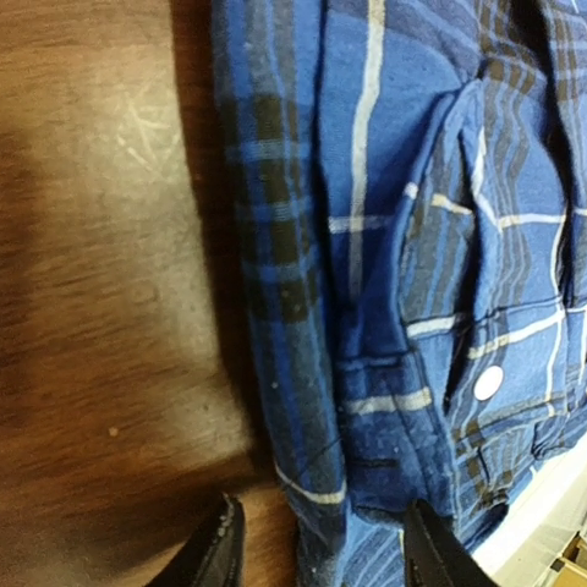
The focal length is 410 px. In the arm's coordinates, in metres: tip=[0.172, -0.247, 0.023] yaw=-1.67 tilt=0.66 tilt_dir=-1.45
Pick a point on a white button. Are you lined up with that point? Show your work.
White button: at (487, 385)
Going straight down, the gripper lands at: (324, 519)
Gap right in the image: about 0.065 m
Gap up in the image: about 0.016 m
Image right, in the arm's axes = (cos(yaw), sin(yaw)) = (cos(-1.67), sin(-1.67)) = (-0.099, -0.995)
Image up, in the arm's axes = (-sin(yaw), cos(yaw)) = (0.995, -0.099)
Move = gap right * image right + gap up * image up = 0.065 * (-0.099, -0.995) + 0.016 * (0.995, -0.099) = (0.009, -0.066) m
Target = tip + move = (0.172, -0.247) + (0.009, -0.066) = (0.181, -0.313) m
Distance to move = sqrt(0.009^2 + (-0.066)^2) = 0.067 m
Lined up (within 0.02 m)? 0.067 >= 0.02, so no
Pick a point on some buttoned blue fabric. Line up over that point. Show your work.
Buttoned blue fabric: at (440, 158)
Going straight down, the gripper lands at: (324, 519)
Gap right in the image: about 0.031 m
Gap up in the image: about 0.084 m
Image right, in the arm's axes = (cos(yaw), sin(yaw)) = (cos(-1.67), sin(-1.67)) = (-0.099, -0.995)
Image up, in the arm's axes = (-sin(yaw), cos(yaw)) = (0.995, -0.099)
Move = gap right * image right + gap up * image up = 0.031 * (-0.099, -0.995) + 0.084 * (0.995, -0.099) = (0.081, -0.039) m
Target = tip + move = (0.172, -0.247) + (0.081, -0.039) = (0.253, -0.286) m
Distance to move = sqrt(0.081^2 + (-0.039)^2) = 0.090 m
Lined up to begin with (within 0.02 m)? 0.090 >= 0.02, so no
